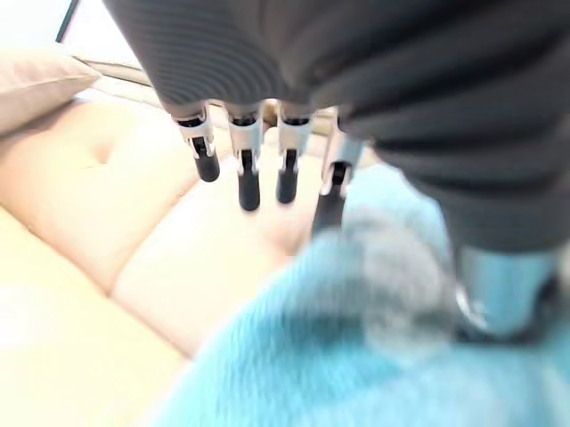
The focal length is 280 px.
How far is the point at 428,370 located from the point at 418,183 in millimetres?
59

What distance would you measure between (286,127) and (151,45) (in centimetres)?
8.5

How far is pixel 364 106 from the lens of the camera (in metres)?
0.063

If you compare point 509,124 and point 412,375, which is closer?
point 509,124

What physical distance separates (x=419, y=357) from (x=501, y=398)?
1.11 inches

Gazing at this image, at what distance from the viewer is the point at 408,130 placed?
6.0 cm

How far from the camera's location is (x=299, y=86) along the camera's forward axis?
0.237 ft

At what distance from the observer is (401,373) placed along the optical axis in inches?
3.67

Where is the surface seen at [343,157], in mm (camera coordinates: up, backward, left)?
(31, -119, -22)

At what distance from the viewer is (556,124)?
0.174ft

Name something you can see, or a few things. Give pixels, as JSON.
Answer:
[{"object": "beige cushion", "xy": [36, 84]}, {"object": "teal cushion", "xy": [356, 356]}]

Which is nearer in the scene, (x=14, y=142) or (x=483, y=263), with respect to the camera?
(x=483, y=263)

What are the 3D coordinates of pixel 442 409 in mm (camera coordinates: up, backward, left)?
(-56, -87, -47)

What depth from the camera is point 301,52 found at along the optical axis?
6.1 centimetres

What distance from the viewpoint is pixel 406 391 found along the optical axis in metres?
0.080

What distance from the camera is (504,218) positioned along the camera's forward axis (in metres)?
0.072

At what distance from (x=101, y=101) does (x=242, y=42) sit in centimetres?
87.9

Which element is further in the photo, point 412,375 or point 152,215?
point 152,215
